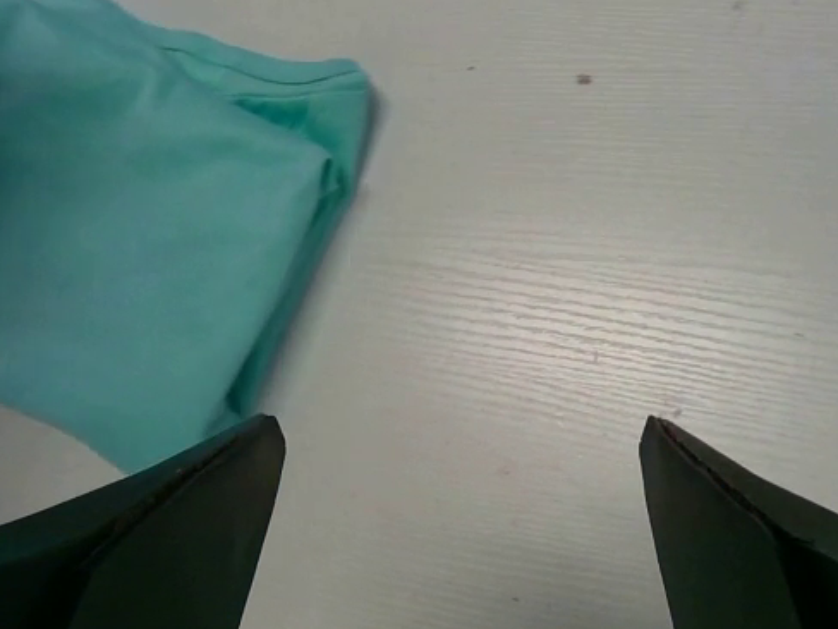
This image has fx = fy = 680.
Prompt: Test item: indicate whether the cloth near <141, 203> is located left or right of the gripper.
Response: left

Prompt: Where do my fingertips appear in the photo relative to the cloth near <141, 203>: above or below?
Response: below

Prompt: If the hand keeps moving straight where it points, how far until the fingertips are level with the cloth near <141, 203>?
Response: approx. 18 centimeters

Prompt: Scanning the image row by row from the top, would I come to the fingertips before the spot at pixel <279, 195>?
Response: no

